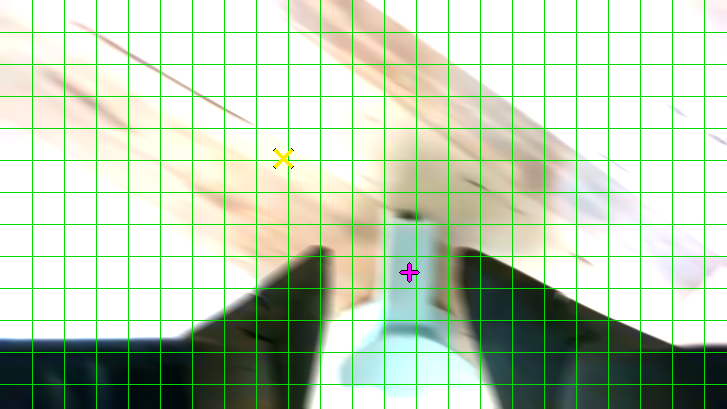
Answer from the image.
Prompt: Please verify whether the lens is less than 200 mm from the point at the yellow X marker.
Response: Yes.

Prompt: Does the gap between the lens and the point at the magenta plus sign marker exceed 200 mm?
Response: No.

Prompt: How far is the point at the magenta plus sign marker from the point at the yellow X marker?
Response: 50 mm.

